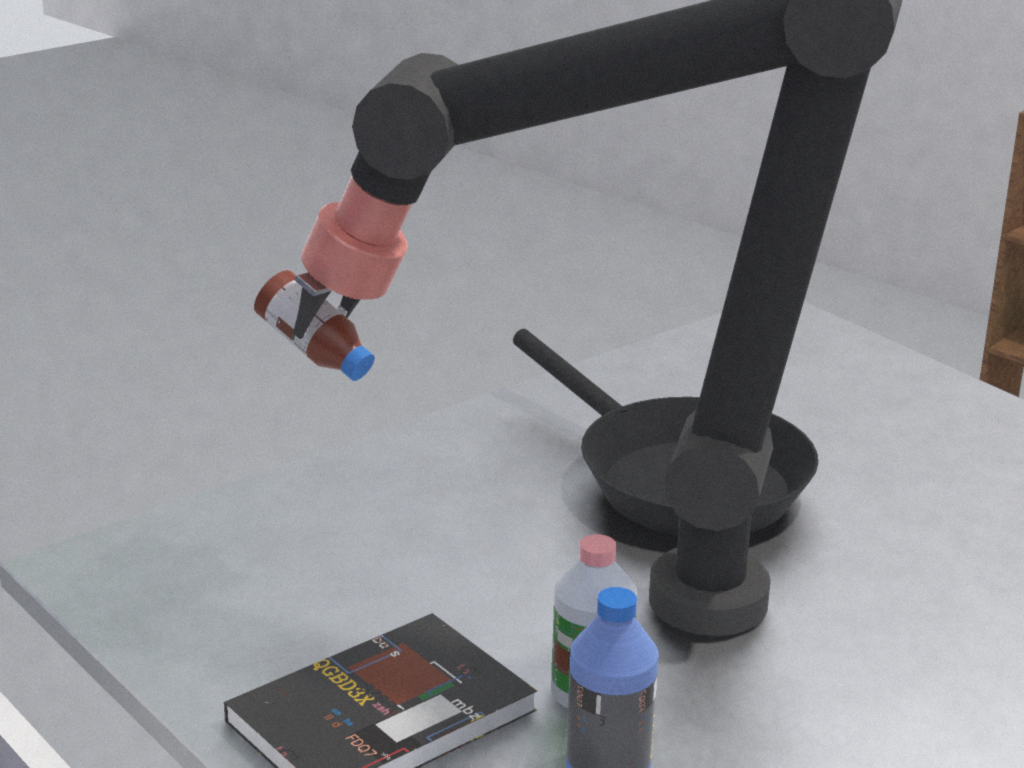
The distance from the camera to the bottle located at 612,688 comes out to 1.41 metres.
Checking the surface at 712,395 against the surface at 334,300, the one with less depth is the surface at 712,395.
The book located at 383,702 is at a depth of 1.53 metres.
